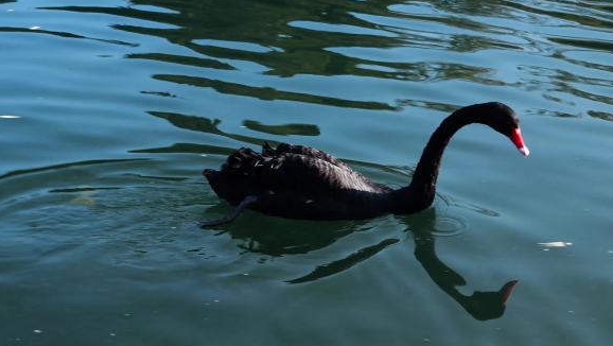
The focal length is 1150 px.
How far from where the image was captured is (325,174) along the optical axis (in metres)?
6.99

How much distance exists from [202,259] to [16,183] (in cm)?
163

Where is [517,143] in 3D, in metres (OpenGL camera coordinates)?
(1.29, 0.18, -7.07)

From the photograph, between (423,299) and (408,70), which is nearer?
(423,299)

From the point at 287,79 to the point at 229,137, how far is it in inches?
73.4

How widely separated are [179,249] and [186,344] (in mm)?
1126

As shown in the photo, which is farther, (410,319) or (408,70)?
(408,70)

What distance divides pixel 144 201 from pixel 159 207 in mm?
118

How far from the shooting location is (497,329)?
5791 mm

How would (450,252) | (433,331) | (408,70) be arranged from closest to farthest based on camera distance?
(433,331)
(450,252)
(408,70)

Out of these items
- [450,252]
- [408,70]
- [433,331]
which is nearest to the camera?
[433,331]

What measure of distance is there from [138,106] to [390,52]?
126 inches

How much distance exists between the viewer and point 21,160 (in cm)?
775

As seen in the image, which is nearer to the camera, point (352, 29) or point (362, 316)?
point (362, 316)

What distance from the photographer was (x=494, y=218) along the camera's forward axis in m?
7.28

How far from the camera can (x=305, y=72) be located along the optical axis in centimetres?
1048

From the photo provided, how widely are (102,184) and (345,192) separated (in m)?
1.58

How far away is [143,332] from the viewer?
5.44 metres

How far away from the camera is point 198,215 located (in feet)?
23.1

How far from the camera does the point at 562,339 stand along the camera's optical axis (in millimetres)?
5692

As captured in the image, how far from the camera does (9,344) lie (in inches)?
207

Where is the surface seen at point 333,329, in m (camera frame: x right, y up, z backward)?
(0.13, -0.76, -5.60)

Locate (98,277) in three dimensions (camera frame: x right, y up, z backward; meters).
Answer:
(-1.08, -0.54, -5.99)
